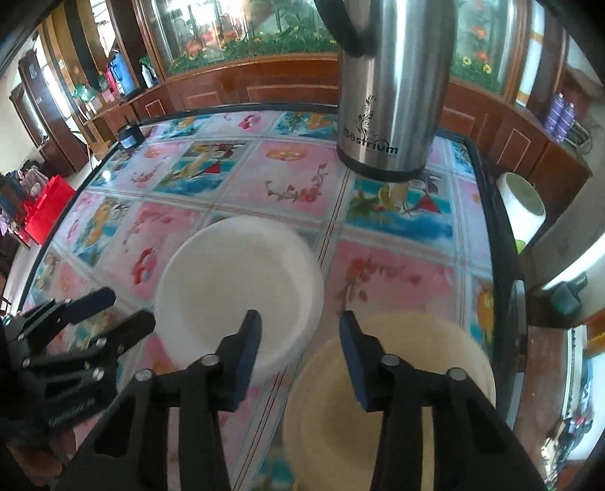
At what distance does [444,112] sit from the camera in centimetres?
74.3

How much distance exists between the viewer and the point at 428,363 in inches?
5.18

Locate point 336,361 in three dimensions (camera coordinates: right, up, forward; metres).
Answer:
(0.022, -0.065, 0.130)

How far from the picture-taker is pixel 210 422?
4.9 cm

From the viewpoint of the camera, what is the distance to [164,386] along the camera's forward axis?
64 millimetres

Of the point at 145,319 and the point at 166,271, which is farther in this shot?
the point at 166,271

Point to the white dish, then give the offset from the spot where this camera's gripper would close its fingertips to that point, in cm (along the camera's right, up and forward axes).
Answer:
(238, 291), offset (-5.3, 0.6, 6.0)

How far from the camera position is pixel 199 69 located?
85.4cm

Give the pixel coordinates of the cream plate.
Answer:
(334, 410)

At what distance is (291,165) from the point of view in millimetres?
288

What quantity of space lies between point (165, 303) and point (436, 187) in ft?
1.05

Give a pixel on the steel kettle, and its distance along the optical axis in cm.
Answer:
(393, 94), 17.4 cm

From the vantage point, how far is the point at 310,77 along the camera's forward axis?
817 mm

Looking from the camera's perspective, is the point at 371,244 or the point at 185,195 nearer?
the point at 371,244

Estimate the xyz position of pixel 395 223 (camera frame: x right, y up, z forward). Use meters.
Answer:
(0.100, 0.034, 0.230)

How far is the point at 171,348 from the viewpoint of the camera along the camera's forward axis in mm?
140

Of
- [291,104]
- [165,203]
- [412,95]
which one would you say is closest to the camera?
[412,95]

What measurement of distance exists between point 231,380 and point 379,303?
0.15 metres

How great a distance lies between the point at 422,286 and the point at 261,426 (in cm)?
18.4

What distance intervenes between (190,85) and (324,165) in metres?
1.24
